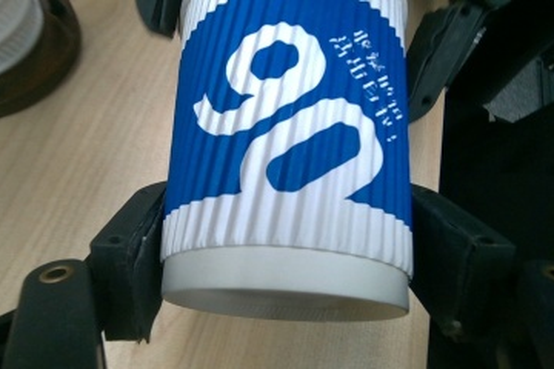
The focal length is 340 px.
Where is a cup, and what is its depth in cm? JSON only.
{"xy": [288, 228], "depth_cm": 5.7}
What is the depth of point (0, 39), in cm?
16.2
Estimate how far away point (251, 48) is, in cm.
6.4
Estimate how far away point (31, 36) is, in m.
0.18
